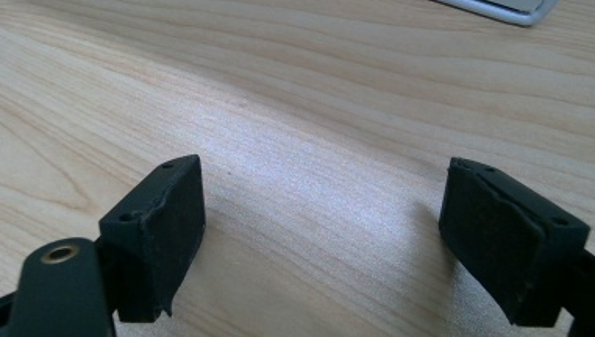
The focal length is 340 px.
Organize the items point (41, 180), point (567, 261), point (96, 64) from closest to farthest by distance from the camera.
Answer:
1. point (567, 261)
2. point (41, 180)
3. point (96, 64)

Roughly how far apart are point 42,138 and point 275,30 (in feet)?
0.319

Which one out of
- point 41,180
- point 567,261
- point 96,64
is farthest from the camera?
point 96,64

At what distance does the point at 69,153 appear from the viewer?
115mm

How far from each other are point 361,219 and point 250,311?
42 mm

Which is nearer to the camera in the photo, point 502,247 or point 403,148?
point 502,247

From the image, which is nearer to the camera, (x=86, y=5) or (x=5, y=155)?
(x=5, y=155)

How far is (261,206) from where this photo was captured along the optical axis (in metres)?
0.107

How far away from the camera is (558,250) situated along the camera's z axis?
6.1 centimetres

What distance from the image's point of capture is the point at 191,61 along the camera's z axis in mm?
135

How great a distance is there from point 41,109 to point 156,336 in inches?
3.71

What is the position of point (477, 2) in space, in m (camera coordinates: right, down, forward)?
(0.077, -0.072, 0.145)

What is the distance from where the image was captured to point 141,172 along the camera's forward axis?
0.112 metres

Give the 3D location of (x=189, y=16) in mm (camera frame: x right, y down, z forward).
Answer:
(-47, -67, 148)

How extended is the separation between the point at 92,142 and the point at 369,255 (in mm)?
101

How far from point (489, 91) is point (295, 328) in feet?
0.361

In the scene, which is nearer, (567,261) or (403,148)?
(567,261)

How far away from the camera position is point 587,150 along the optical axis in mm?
117

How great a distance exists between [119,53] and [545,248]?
153 millimetres

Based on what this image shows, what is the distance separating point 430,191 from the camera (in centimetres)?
11.0

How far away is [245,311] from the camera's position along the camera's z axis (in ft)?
0.305

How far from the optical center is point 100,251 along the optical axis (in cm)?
6.1

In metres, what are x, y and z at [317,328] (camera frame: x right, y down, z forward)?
(0.005, 0.043, 0.091)
